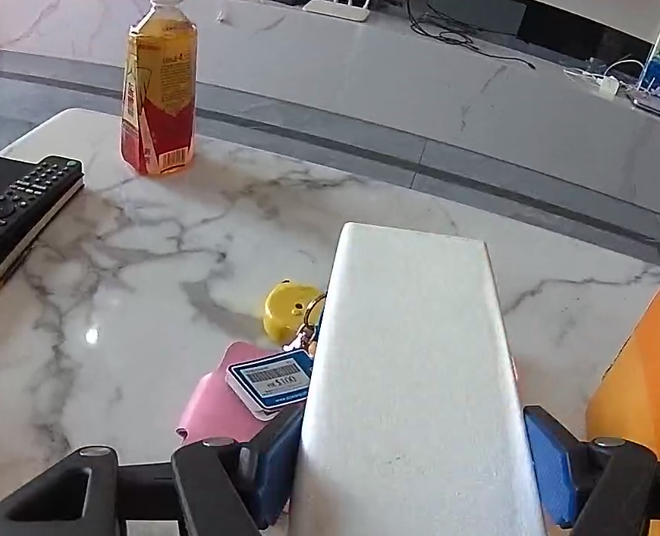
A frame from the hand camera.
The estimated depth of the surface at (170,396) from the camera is 0.330 metres.
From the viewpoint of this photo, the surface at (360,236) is 0.185 metres away.
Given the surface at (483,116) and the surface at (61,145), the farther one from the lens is the surface at (483,116).
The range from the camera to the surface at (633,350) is 0.306 metres.
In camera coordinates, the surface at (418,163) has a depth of 1.553 metres.
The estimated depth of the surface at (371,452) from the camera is 0.114 metres.
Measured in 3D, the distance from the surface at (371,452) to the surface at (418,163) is 1.495 metres.
